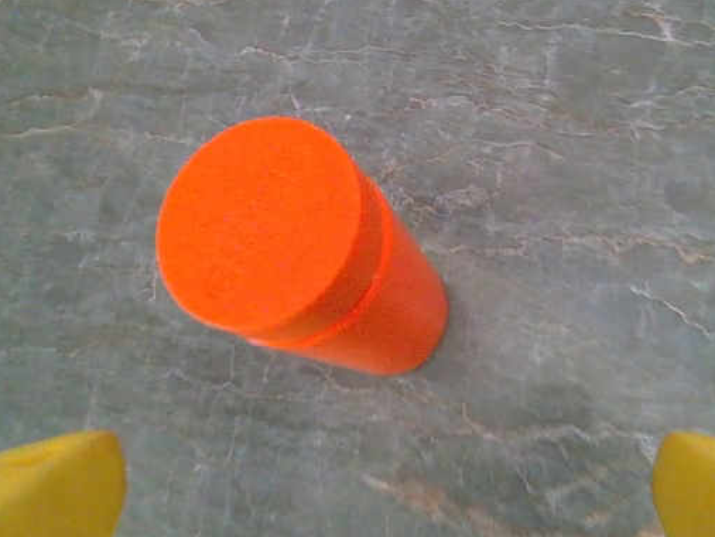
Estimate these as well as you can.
Centering the tool tip on the orange bottle calls for a sideways translation of 2.2 centimeters to the left.
Measured along the approach axis, the fingertips are short of the orange bottle by 3.9 centimeters.
In image space, the end effector points at the orange bottle after moving up.
